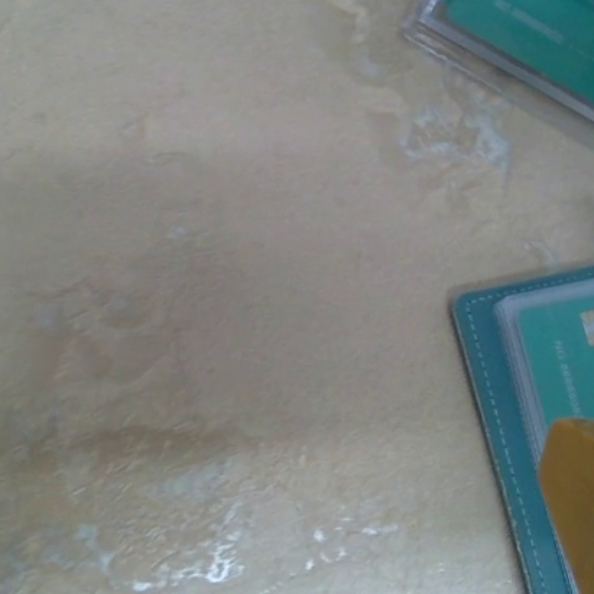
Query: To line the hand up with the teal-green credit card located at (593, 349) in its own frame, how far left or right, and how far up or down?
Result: right by 4.2 in / down by 1.4 in
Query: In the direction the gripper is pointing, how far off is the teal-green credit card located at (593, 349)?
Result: approx. 3.0 in
